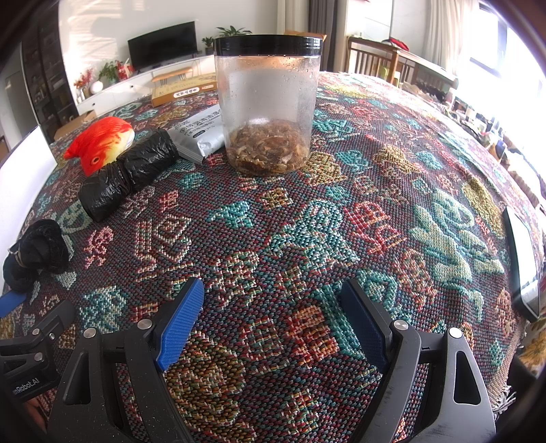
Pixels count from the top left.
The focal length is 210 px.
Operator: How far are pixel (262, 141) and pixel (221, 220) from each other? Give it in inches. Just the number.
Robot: 2.8
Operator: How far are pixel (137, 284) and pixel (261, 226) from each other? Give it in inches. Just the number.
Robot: 3.9
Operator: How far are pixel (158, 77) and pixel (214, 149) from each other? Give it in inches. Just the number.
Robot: 102.9
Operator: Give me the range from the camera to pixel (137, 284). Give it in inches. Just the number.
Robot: 4.7
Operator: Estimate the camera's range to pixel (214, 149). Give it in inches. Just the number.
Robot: 8.0
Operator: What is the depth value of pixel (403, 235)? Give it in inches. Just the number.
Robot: 5.6
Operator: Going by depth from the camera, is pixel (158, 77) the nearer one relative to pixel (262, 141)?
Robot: Nope.
